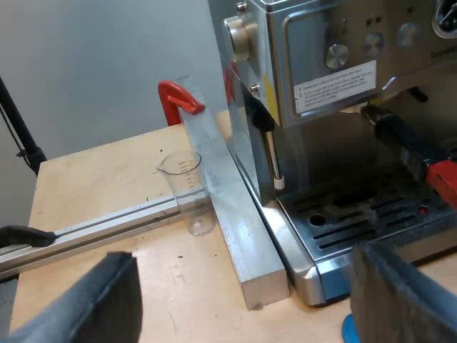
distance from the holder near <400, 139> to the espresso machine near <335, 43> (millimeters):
97
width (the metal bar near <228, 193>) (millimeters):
50
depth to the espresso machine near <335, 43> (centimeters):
32.5
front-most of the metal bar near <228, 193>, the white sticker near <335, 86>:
white sticker
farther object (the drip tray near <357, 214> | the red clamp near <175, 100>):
red clamp
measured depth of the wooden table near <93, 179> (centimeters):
75.4
